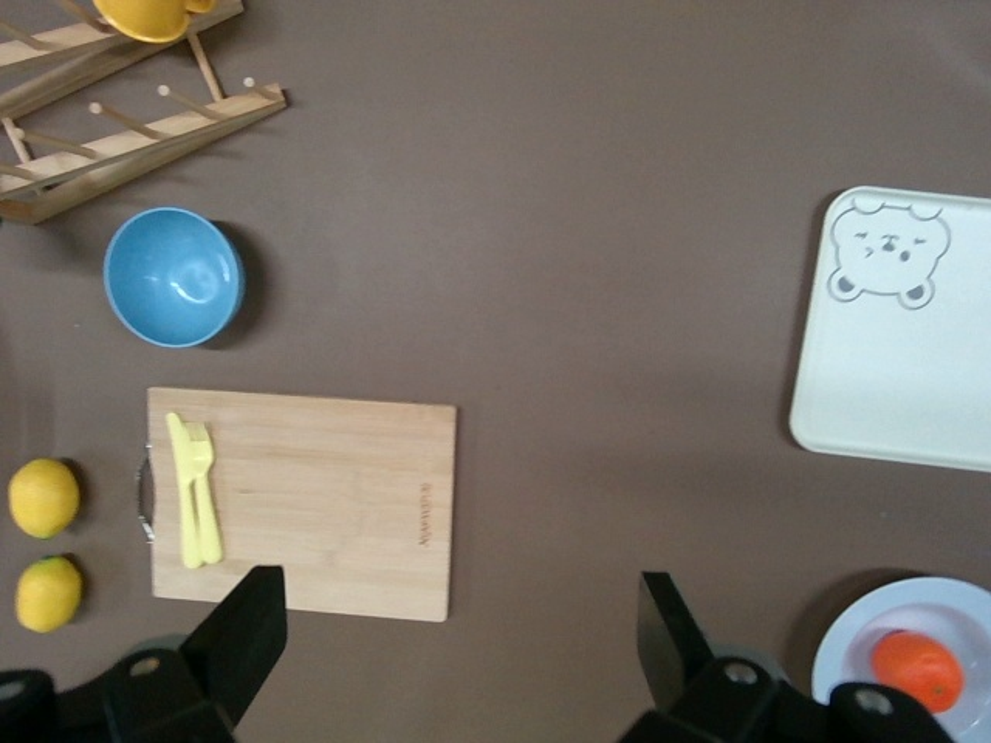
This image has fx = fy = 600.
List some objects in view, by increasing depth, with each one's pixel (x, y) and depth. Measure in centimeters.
1. wooden mug rack: [53, 175]; 56.7 cm
2. orange fruit: [920, 666]; 59.5 cm
3. white tray: [895, 359]; 60.7 cm
4. blue bowl: [172, 277]; 61.4 cm
5. yellow lemon: [44, 496]; 62.5 cm
6. white plate: [956, 613]; 62.6 cm
7. yellow knife: [178, 435]; 63.5 cm
8. yellow fork: [202, 449]; 63.6 cm
9. wooden cutting board: [352, 499]; 64.2 cm
10. yellow lemon: [48, 595]; 64.2 cm

